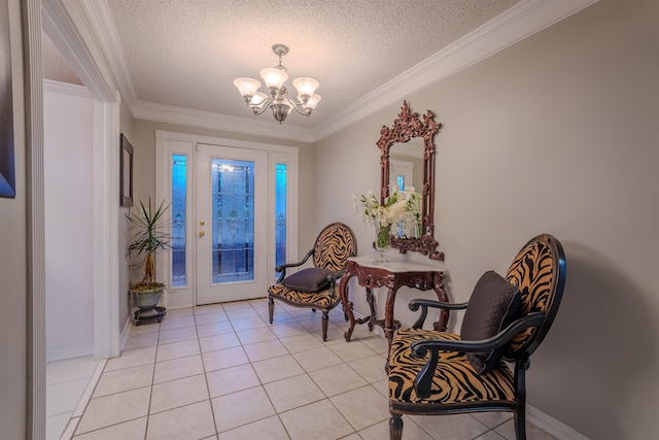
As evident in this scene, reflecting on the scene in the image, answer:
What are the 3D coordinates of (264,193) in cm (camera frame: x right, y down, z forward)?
(-91, -37, 422)

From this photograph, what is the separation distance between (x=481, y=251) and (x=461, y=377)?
950mm

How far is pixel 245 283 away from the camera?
417 cm

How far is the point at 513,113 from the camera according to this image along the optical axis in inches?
75.4

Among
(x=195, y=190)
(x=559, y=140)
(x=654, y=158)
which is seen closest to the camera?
(x=654, y=158)

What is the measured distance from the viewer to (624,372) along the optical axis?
142cm

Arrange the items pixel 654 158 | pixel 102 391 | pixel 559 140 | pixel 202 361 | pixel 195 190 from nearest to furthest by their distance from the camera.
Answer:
pixel 654 158 < pixel 559 140 < pixel 102 391 < pixel 202 361 < pixel 195 190

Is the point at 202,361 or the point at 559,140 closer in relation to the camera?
the point at 559,140

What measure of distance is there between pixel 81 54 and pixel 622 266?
9.99 ft

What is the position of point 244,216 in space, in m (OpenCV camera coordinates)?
(-1.16, -0.04, 4.14)

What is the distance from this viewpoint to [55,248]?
2.48 m

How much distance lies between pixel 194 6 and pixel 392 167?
1.96 meters

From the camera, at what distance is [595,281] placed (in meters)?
1.52

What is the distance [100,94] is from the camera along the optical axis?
7.30ft

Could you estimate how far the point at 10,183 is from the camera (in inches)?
35.6

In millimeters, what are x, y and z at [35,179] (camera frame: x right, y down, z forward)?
(-1047, -143, 1076)

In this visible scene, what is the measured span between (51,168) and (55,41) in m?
1.30

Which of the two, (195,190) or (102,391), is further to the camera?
(195,190)

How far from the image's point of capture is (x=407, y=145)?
9.01 feet

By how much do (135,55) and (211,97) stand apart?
35.2 inches

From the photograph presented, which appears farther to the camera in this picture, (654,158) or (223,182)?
(223,182)

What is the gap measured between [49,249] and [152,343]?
1.15 meters

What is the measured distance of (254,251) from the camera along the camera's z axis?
421cm
